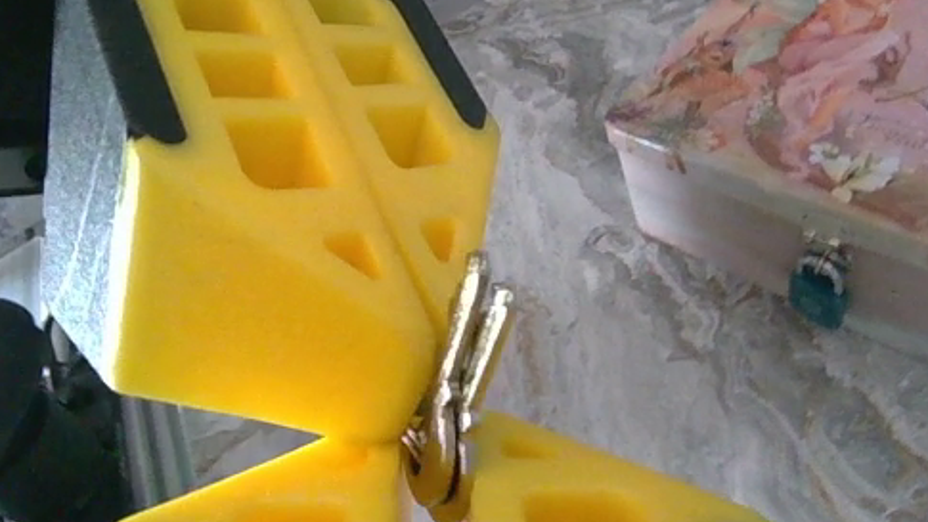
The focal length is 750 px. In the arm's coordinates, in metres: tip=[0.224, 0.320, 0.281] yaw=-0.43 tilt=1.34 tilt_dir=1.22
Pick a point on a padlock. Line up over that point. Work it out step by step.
Padlock: pixel (816, 282)
Where the gripper would land: (435, 451)
Gap right in the image ~ 0.107 m
Gap up in the image ~ 0.172 m
Image right, in the arm's axes = (cos(yaw), sin(yaw)) = (cos(-0.43), sin(-0.43)) = (0.909, -0.417)
Image up, in the arm's axes = (-sin(yaw), cos(yaw)) = (0.417, 0.909)
Move = gap right * image right + gap up * image up = 0.107 * (0.909, -0.417) + 0.172 * (0.417, 0.909) = (0.169, 0.112) m
Goal = tip + move = (0.224, 0.320) + (0.169, 0.112) = (0.393, 0.432) m
Length of the move = sqrt(0.169**2 + 0.112**2) = 0.203 m
Lined up to begin with (within 0.02 m)? 0.203 >= 0.02, so no
